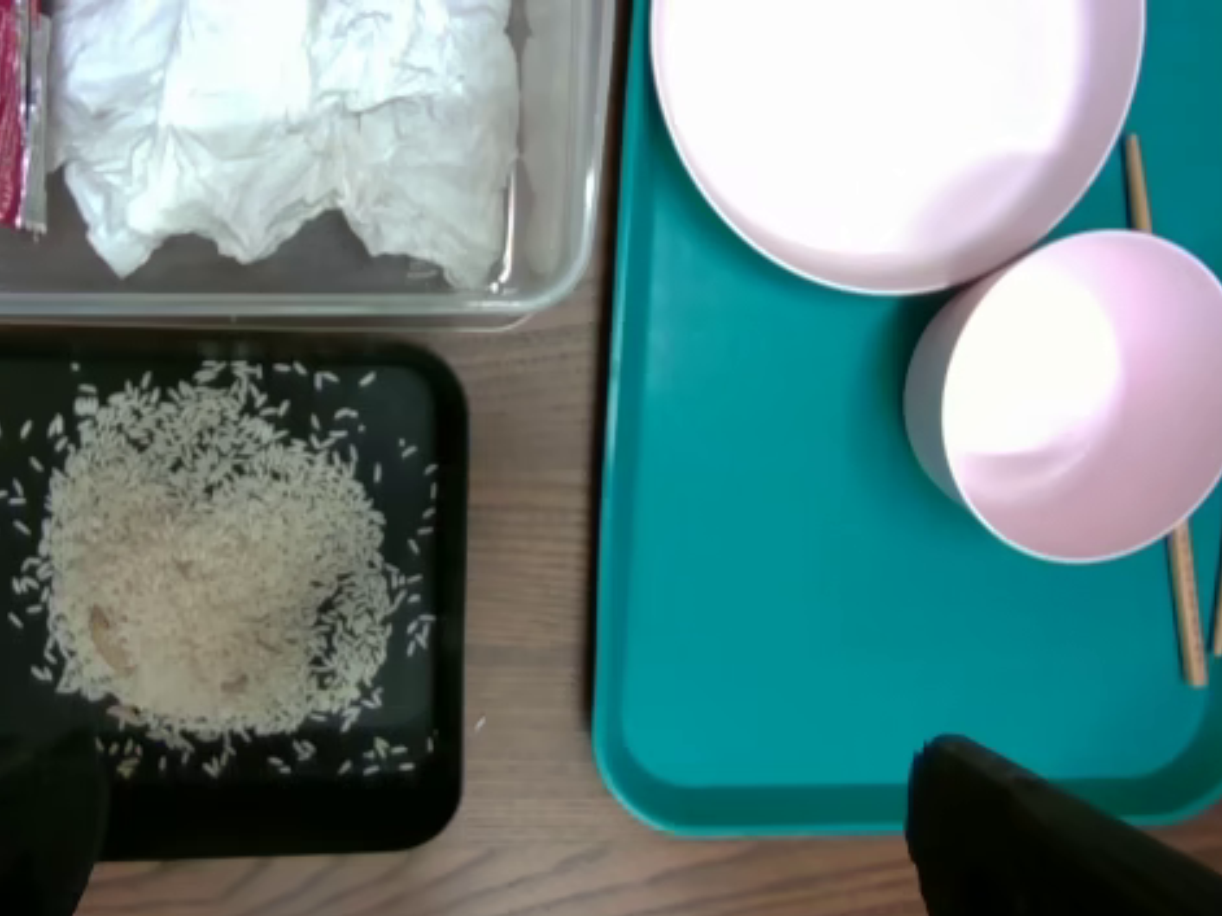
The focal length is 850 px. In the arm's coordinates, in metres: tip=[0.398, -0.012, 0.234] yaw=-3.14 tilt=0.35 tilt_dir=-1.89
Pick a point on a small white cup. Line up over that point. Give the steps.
Small white cup: pixel (1083, 367)
Spot straight below the gripper: (440, 478)
Offset right in the picture ≈ 0.262 m
Offset up in the picture ≈ 0.047 m
Picture right, in the arm's axes = (cos(yaw), sin(yaw)) = (cos(-3.14), sin(-3.14)) = (-1.000, -0.002)
Picture up, in the arm's axes = (-sin(yaw), cos(yaw)) = (0.002, -1.000)
Move = offset right × picture right + offset up × picture up = 0.262 × (-1.000, -0.002) + 0.047 × (0.002, -1.000) = (-0.262, -0.048) m
Target = tip + move = (0.398, -0.012) + (-0.262, -0.048) = (0.136, -0.060) m
Length of the move = √((-0.262)² + (-0.048)²) = 0.266 m
Lined up before the move (within 0.02 m)? 0.266 ≥ 0.02, so no
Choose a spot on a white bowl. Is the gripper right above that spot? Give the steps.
White bowl: pixel (898, 125)
Spot straight below the gripper: (440, 478)
Offset right in the picture ≈ 0.177 m
Offset up in the picture ≈ 0.139 m
Picture right, in the arm's axes = (cos(yaw), sin(yaw)) = (cos(-3.14), sin(-3.14)) = (-1.000, -0.002)
Picture up, in the arm's axes = (-sin(yaw), cos(yaw)) = (0.002, -1.000)
Move = offset right × picture right + offset up × picture up = 0.177 × (-1.000, -0.002) + 0.139 × (0.002, -1.000) = (-0.177, -0.139) m
Target = tip + move = (0.398, -0.012) + (-0.177, -0.139) = (0.221, -0.151) m
Length of the move = √((-0.177)² + (-0.139)²) = 0.225 m
Lined up (within 0.02 m)? 0.225 ≥ 0.02, so no
